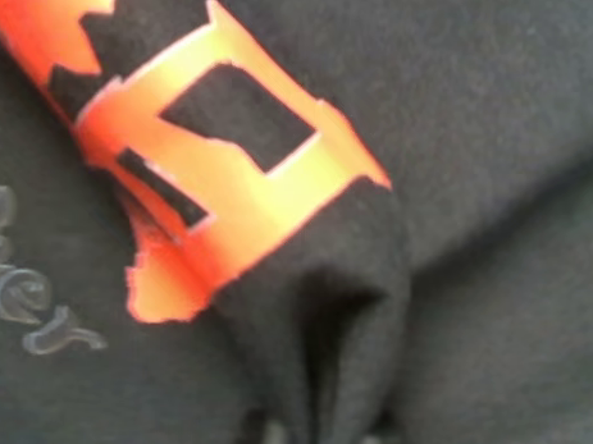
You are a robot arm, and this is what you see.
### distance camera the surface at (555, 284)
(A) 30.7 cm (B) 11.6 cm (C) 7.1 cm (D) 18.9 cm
B

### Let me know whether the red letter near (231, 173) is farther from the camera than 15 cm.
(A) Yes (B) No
B

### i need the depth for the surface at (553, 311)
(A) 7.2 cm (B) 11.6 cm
B

